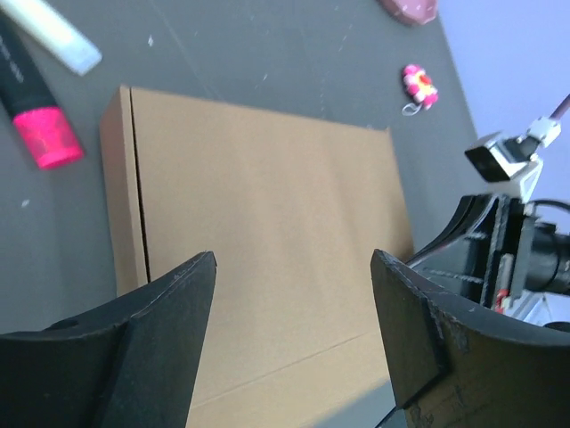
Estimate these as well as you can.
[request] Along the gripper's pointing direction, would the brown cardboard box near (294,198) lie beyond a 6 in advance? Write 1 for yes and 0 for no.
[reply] 0
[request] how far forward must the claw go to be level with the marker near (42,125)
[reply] 9.4 cm
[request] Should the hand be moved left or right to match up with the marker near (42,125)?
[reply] left
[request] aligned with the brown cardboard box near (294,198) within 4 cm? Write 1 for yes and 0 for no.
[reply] 0
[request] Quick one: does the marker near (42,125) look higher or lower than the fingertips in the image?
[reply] higher
